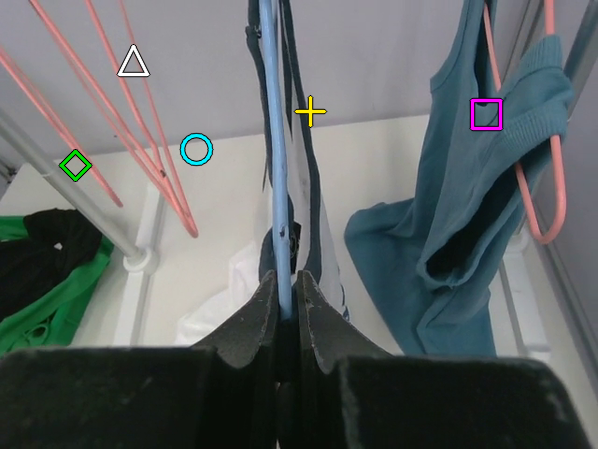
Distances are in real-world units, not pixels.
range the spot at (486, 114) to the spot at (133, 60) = 67 centimeters
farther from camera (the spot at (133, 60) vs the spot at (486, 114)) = the spot at (133, 60)
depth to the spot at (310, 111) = 79 centimeters
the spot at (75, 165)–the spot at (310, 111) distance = 59 centimeters
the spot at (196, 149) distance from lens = 83 centimeters
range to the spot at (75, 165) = 88 centimeters
